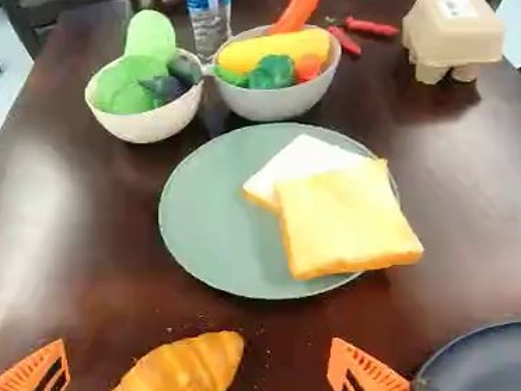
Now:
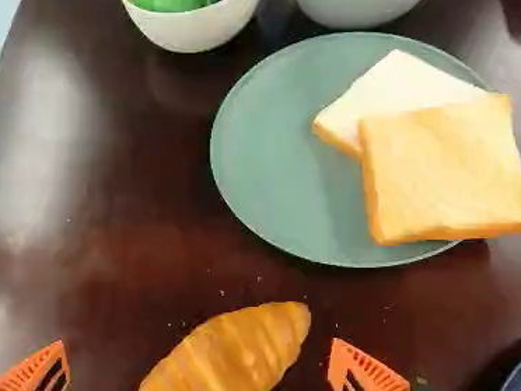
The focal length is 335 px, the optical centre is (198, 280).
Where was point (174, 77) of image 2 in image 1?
[131, 161]
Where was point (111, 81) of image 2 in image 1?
[81, 166]
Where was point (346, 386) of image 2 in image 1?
on the gripper
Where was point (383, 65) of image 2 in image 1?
[293, 145]
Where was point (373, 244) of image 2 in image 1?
[292, 279]
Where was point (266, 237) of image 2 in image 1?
[205, 280]
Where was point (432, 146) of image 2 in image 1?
[328, 200]
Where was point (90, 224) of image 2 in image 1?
[55, 279]
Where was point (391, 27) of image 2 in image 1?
[302, 118]
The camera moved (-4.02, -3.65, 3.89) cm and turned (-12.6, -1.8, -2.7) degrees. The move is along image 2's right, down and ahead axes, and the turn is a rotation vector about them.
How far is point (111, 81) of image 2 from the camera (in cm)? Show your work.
In image 1: (81, 166)
Lens distortion: small
Corrected for the turn = (81, 166) rotated by (12.6, 1.8, 2.7) degrees = (88, 71)
Shift in x = 88 - 111 = -23 px
Pixels from centre = 88 - 198 = -110 px
Depth = (focal length · move right - pixels from centre · move ahead) / shift = (335 · (-4.02) - (-110) · 3.89) / (-23) = (-1346.7 - (-427.9)) / (-23) = -918.8 / (-23) = 39.9 cm
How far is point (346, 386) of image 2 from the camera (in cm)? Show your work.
In image 1: it moves with the camera, so can't triangulate
Depth by eye ≈ 16.3 cm
